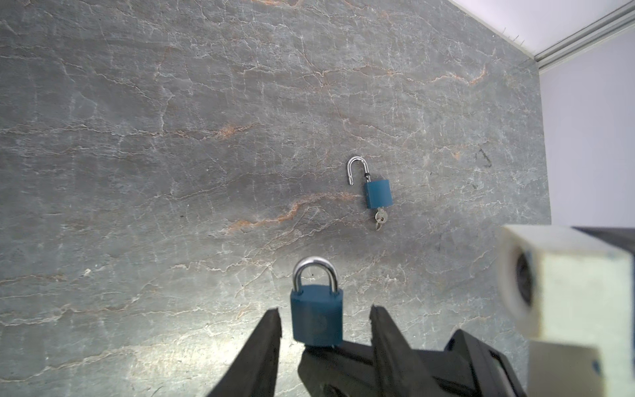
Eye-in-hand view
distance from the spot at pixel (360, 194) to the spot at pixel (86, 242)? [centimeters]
Roughly 29.2 centimeters.

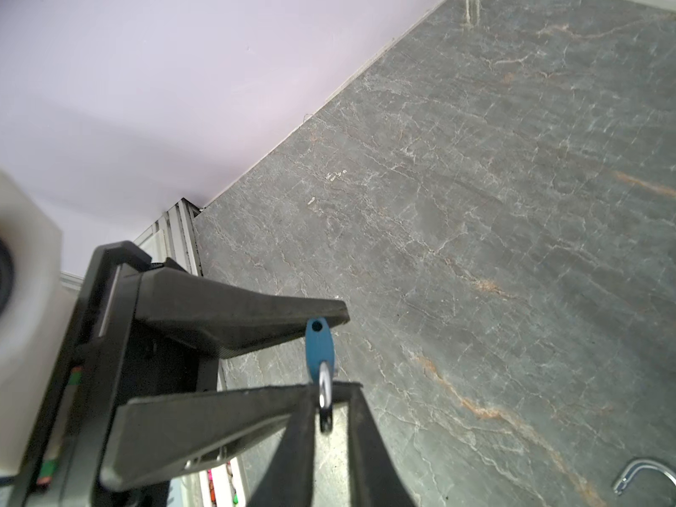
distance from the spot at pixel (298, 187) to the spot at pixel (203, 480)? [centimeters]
Roughly 40.3 centimeters.

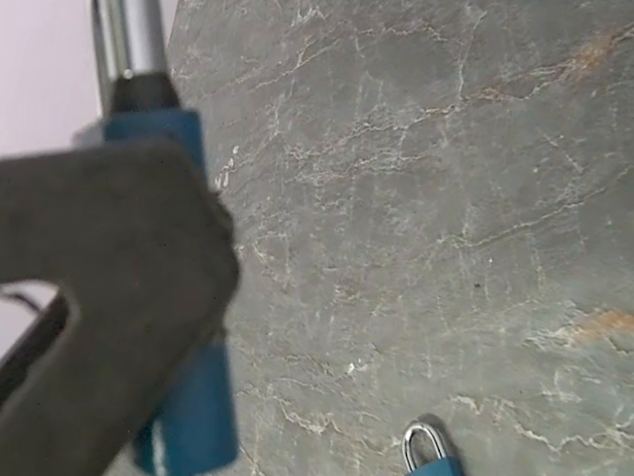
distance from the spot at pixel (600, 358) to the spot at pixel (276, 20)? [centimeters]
Roughly 30.6 centimeters.

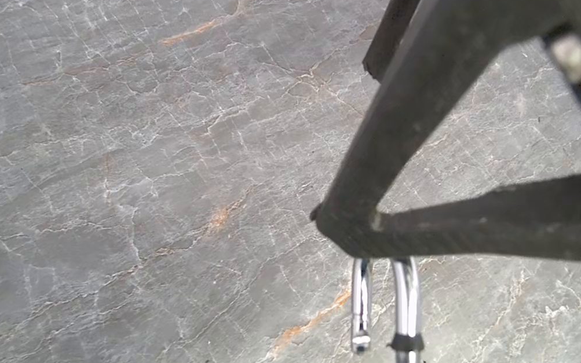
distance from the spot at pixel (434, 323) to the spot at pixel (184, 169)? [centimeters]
Roughly 22.8 centimeters.

